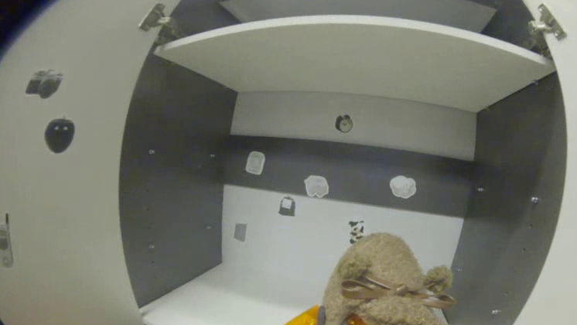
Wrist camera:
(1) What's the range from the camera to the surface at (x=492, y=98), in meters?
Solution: About 0.300 meters.
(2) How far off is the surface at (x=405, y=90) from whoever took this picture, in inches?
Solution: About 15.5 inches.
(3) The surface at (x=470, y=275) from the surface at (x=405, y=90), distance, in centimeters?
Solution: About 38.2 centimeters.
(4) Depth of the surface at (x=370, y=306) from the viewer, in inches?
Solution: About 4.0 inches.
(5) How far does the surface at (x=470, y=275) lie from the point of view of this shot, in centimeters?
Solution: About 27.8 centimeters.
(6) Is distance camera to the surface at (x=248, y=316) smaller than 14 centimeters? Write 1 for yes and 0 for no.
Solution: 0
